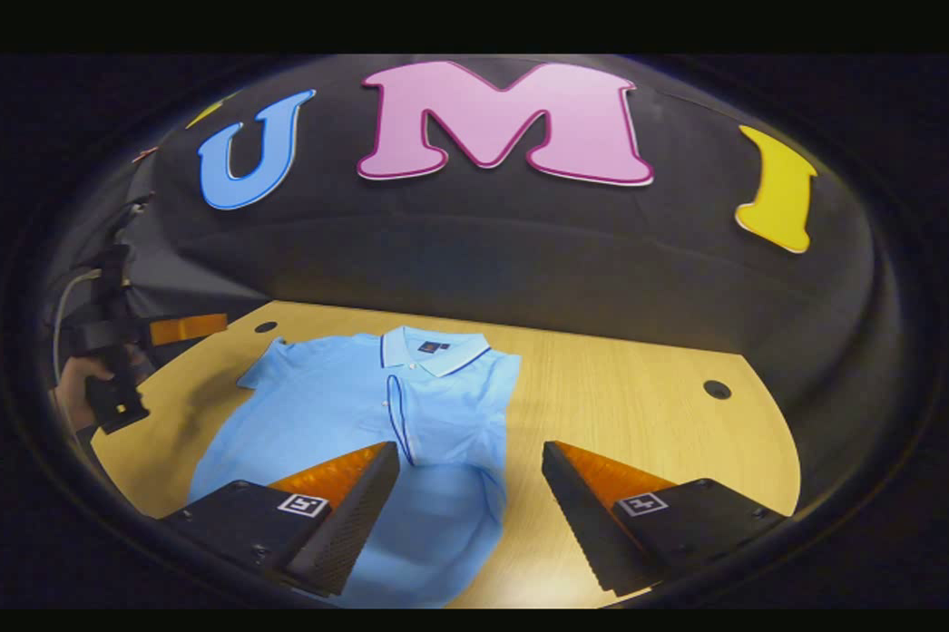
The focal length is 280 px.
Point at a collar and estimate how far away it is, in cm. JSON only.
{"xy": [457, 356], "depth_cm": 42.2}
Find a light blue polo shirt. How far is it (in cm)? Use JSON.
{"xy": [414, 386], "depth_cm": 36.5}
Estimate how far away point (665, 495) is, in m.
0.063
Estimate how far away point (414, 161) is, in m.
0.287
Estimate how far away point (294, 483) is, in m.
0.082
